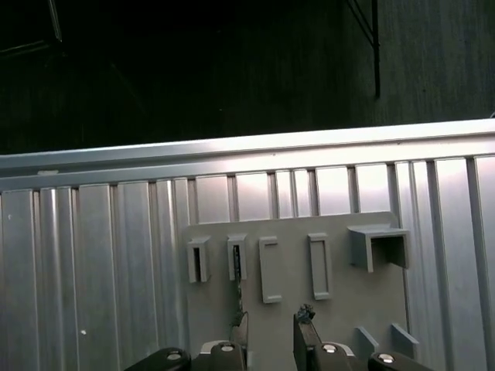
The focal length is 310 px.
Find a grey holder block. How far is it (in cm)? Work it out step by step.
Pixel: (379, 245)
Edges: (351, 250), (408, 246)
Apparent size = √((408 − 351)² + (250 − 246)²) = 57 px
Actual size ≈ 4.9 cm
Depth = focal length × actual size / apparent size = 310 × 4.9 / 57 = 26.6 cm
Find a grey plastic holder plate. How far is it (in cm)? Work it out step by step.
Pixel: (351, 297)
Edges: (188, 301), (403, 286)
Apparent size = √((403 − 188)² + (301 − 286)²) = 216 px
Actual size ≈ 20.9 cm
Depth = focal length × actual size / apparent size = 310 × 20.9 / 216 = 30.0 cm
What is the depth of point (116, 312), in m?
0.301
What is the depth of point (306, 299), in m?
0.294
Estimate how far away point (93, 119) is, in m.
1.136
